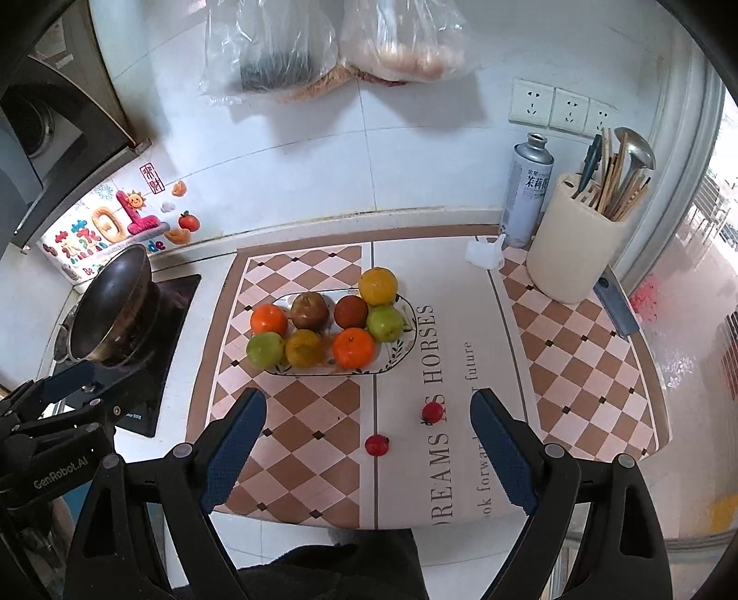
### Depth comparison between the spray can at x=526, y=194 and the cream utensil holder at x=577, y=248: which is farther?
The spray can

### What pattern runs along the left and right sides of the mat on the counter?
It has a checked diamond pattern in brown and pale pink.

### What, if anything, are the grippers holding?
Nothing

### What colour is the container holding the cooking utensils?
Cream or off-white

